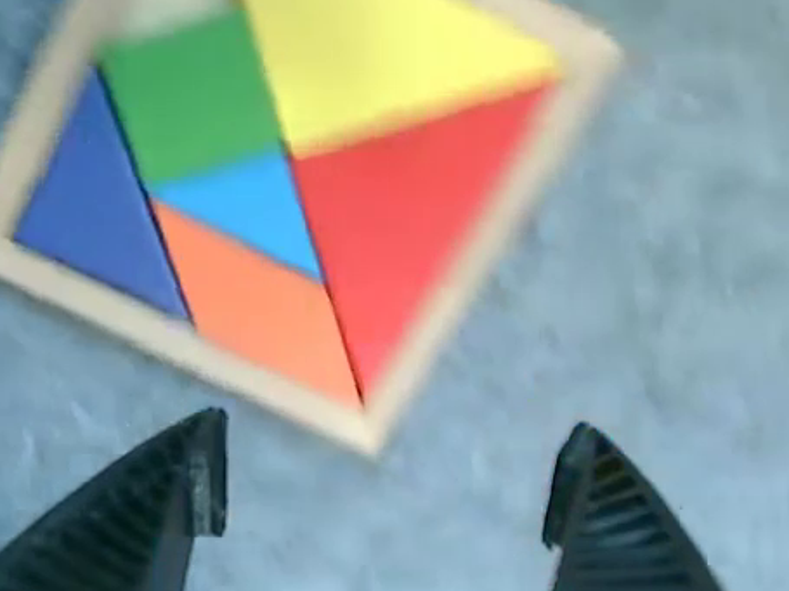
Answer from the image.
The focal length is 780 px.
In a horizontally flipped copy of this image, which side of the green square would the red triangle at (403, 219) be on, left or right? left
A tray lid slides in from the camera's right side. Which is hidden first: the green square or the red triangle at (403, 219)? the red triangle
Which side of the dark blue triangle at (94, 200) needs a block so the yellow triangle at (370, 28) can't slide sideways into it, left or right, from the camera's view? right
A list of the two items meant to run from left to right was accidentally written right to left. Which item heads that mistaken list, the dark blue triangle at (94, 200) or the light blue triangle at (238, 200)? the light blue triangle
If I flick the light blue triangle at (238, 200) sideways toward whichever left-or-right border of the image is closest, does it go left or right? left
